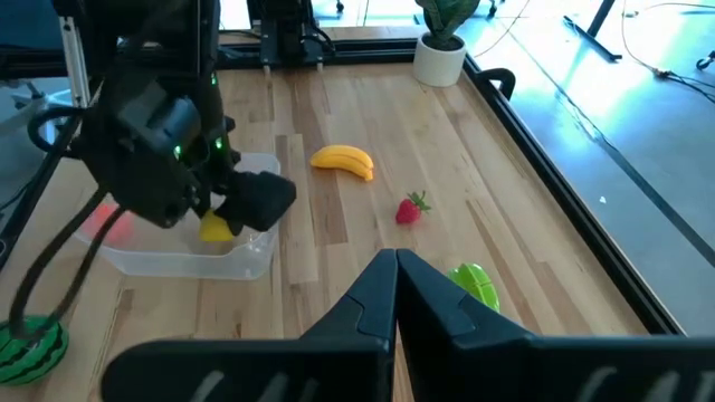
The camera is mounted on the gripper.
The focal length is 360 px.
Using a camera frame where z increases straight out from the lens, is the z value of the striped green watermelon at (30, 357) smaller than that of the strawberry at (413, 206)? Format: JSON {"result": "yes"}
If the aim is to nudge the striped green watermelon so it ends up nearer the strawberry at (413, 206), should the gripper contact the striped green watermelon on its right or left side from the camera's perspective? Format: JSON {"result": "left"}
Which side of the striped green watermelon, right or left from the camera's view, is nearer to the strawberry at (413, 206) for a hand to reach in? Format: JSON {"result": "right"}
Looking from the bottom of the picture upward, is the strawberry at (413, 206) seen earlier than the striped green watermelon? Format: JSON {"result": "no"}
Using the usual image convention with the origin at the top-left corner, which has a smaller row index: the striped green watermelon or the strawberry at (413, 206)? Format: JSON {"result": "the strawberry"}
